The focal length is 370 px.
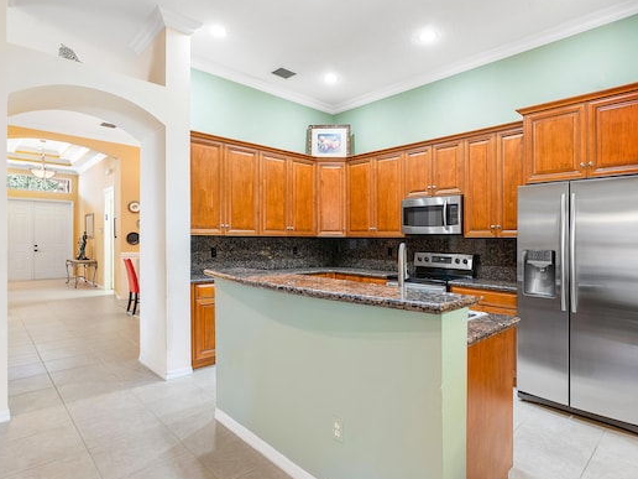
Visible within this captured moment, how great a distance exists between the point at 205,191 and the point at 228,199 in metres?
0.27

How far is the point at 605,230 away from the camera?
254 centimetres

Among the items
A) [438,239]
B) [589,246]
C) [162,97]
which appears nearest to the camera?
[589,246]

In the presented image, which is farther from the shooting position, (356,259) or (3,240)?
(356,259)

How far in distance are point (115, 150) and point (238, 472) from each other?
761cm

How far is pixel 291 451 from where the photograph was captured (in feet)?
6.96

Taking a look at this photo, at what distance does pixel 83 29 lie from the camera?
151 inches

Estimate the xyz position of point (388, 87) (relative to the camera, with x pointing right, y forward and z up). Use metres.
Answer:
(0.95, 4.94, 2.05)

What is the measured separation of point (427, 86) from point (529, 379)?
3497 millimetres

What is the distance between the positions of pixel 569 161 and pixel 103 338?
565 centimetres

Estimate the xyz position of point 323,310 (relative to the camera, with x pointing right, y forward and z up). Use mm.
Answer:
(27, 1882, -354)

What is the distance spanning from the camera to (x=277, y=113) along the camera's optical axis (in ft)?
17.0

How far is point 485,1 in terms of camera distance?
10.1 feet

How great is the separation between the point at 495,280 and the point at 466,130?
173cm

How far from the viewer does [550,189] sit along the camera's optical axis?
283cm

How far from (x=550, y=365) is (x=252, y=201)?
3.41m

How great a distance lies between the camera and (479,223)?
3740 millimetres

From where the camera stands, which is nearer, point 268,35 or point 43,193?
point 268,35

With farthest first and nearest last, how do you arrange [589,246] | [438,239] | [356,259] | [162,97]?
[356,259], [438,239], [162,97], [589,246]

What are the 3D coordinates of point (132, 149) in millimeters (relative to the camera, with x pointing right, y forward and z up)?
(-3954, 8240, 1938)

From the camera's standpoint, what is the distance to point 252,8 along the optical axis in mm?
3343

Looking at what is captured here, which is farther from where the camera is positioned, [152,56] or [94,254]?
[94,254]

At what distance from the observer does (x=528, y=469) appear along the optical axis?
2.11 meters
